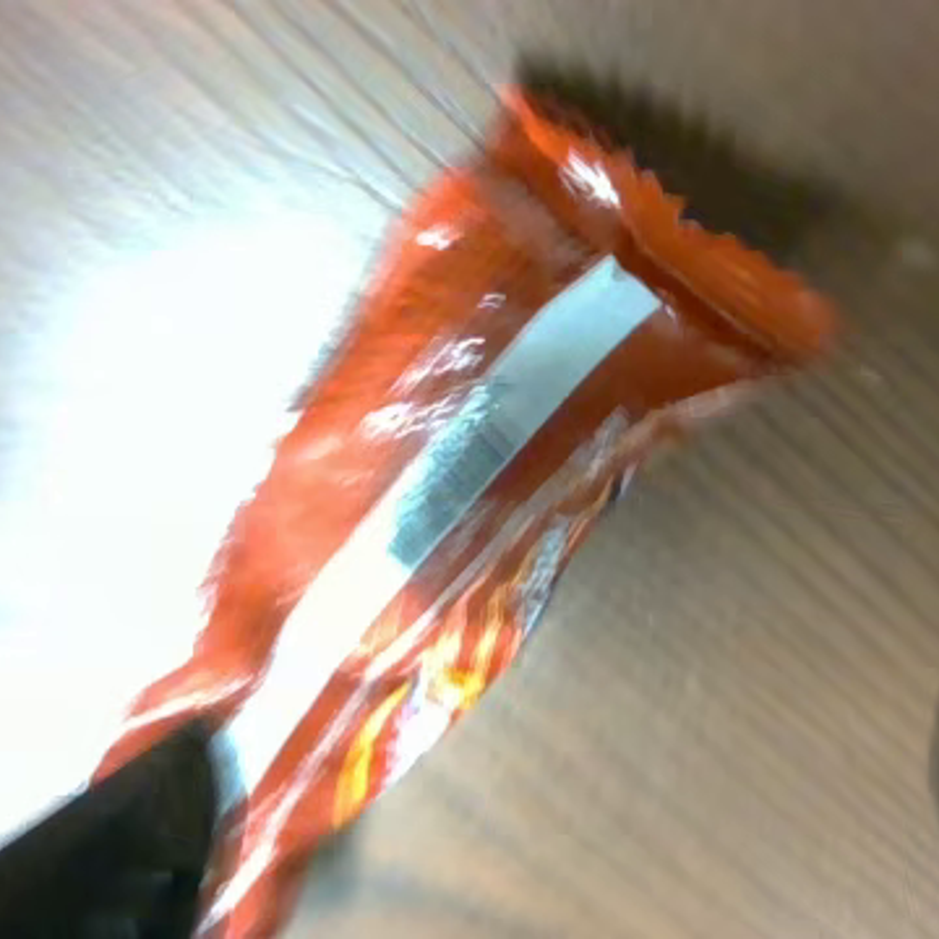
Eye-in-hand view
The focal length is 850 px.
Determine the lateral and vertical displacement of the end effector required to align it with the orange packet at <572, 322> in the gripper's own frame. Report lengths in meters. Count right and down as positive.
0.001, -0.042
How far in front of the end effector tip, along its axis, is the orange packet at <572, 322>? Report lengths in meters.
0.036
